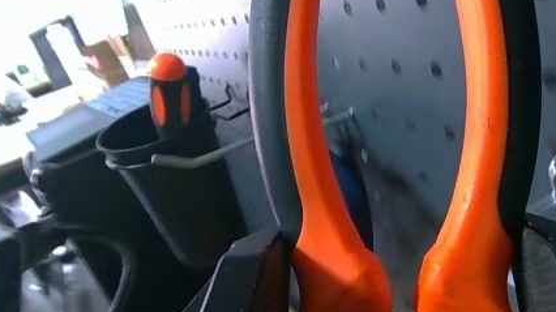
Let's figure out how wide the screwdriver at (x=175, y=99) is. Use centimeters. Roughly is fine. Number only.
3

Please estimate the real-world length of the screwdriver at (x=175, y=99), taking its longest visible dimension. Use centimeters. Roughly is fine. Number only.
5

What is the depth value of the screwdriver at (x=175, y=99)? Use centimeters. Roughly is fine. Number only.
33

